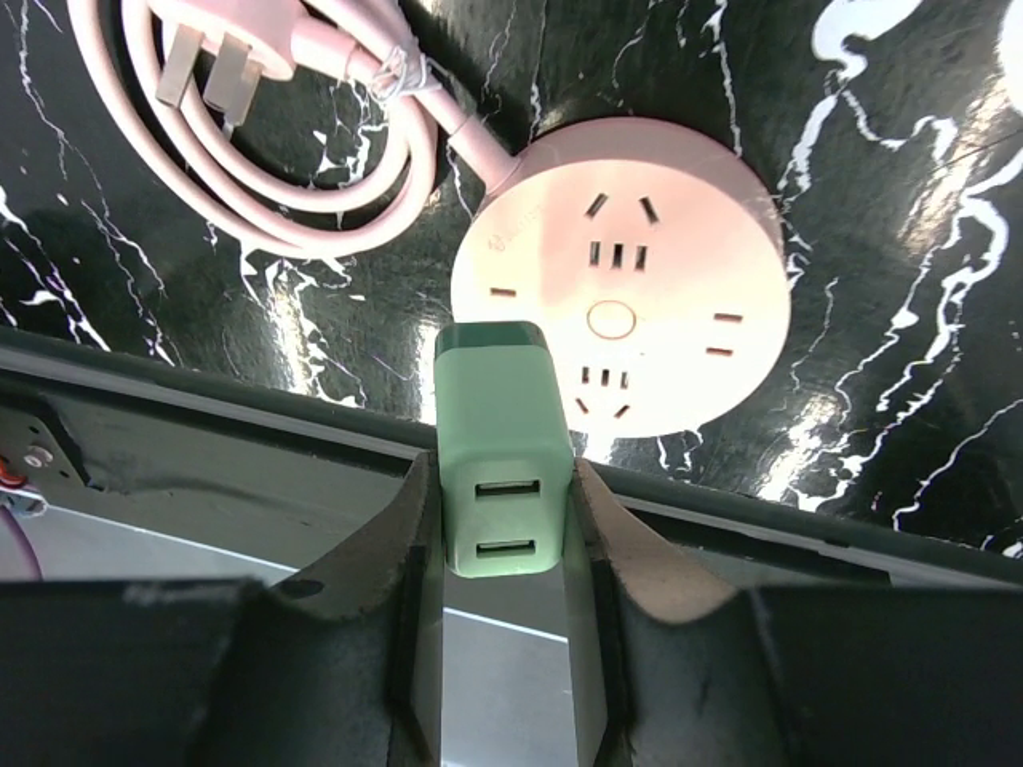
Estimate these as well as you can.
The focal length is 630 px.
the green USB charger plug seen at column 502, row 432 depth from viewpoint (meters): 0.121
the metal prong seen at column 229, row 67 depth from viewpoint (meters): 0.155
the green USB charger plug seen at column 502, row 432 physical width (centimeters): 2.5
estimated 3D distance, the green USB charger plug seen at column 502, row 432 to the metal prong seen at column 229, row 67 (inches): 4.6
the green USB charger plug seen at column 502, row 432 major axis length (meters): 0.056
